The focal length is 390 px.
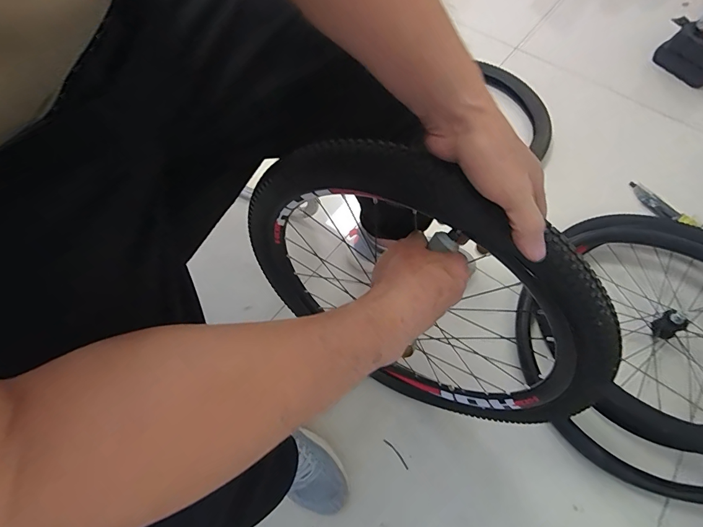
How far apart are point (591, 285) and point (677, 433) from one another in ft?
1.632

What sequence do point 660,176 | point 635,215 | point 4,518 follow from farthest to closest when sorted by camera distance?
1. point 660,176
2. point 635,215
3. point 4,518

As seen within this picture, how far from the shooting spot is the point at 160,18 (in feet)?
1.133

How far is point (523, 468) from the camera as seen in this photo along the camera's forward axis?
685 millimetres

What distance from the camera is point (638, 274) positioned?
0.815 meters

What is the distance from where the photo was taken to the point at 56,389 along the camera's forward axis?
0.610 ft

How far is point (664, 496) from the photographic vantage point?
2.068 feet

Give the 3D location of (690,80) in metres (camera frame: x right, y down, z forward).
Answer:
(0.996, -0.537, 1.087)

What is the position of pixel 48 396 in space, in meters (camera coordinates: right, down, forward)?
(-0.138, 0.060, 0.182)

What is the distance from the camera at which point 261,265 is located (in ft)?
2.146

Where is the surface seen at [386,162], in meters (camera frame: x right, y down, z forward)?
(0.035, -0.098, 0.371)

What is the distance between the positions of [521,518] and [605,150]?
3.452 feet

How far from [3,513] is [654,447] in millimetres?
925

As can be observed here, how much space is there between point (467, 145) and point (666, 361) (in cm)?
78.4

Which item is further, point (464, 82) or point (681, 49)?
point (681, 49)

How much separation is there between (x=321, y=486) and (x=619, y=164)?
1164mm

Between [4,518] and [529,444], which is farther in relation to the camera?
[529,444]

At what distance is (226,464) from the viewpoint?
0.653 feet

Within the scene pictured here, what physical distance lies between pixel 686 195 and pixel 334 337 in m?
1.199

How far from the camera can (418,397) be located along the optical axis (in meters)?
0.714

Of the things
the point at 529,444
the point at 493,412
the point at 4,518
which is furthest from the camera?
the point at 529,444

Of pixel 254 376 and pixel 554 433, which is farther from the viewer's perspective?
pixel 554 433

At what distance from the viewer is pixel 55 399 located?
7.16 inches
